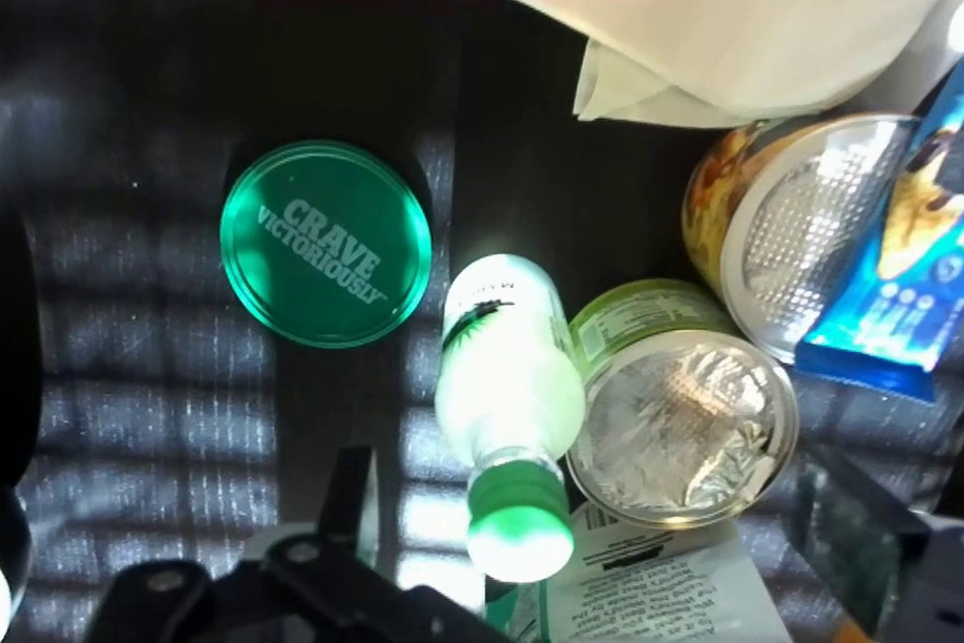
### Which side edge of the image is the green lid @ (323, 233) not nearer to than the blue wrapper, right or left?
right

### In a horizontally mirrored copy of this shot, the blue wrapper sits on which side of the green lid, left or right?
left

